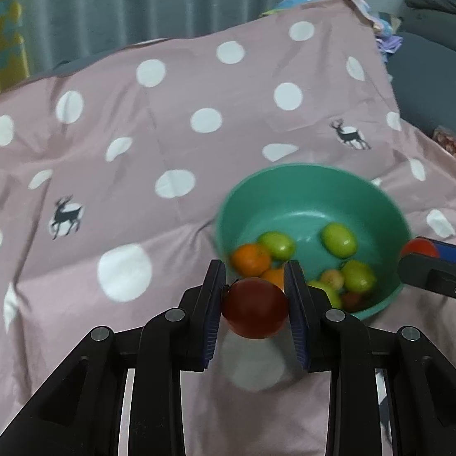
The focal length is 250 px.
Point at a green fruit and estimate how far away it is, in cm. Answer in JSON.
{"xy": [339, 240], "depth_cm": 28.9}
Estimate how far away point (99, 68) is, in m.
0.43
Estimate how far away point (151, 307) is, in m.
0.25
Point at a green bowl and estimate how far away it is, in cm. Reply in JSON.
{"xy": [293, 199], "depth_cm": 33.6}
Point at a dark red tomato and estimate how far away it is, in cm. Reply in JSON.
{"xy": [254, 305], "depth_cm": 9.5}
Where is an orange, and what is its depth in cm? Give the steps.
Position in the image: (249, 259)
Edge pixels: (236, 271), (266, 248)
Span in pixels = sqrt((266 - 236)^2 + (271 - 248)^2) = 38 px
Actual span: about 4.0 cm
Distance = focal length * actual span / span in pixels = 250 * 4.0 / 38 = 26.3 cm
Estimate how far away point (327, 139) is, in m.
0.53
